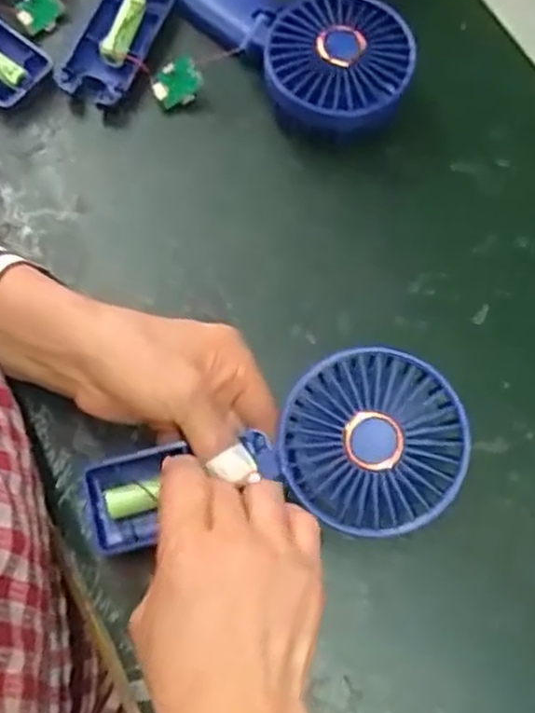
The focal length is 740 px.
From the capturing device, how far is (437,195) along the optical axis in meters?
0.461

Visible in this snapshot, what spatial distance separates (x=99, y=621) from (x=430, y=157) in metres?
0.331

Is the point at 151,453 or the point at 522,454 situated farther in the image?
the point at 522,454

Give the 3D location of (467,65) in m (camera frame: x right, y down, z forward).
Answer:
(0.125, -0.181, 0.476)

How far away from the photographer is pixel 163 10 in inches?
19.68

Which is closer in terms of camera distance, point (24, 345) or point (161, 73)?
point (24, 345)

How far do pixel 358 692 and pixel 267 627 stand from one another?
4.78 inches

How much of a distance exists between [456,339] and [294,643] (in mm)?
217

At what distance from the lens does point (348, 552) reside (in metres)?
0.389

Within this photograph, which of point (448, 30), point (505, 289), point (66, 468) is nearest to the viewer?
point (66, 468)

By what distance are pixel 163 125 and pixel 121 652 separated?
318mm

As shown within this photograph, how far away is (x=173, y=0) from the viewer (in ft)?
1.627

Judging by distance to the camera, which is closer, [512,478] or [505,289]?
[512,478]

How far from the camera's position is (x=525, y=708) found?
1.212ft

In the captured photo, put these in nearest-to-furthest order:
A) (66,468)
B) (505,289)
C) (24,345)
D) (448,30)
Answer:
(24,345), (66,468), (505,289), (448,30)

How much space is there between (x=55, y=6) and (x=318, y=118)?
194 millimetres

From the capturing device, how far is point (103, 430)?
16.22 inches

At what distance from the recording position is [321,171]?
0.465m

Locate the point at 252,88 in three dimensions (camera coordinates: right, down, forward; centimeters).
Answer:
(-1.0, -16.9, 47.8)

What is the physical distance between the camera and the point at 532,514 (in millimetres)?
401

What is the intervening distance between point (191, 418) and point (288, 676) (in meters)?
0.120

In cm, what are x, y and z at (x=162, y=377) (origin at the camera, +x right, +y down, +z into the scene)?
(-4.8, 0.9, 33.7)

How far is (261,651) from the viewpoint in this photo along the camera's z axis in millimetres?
277
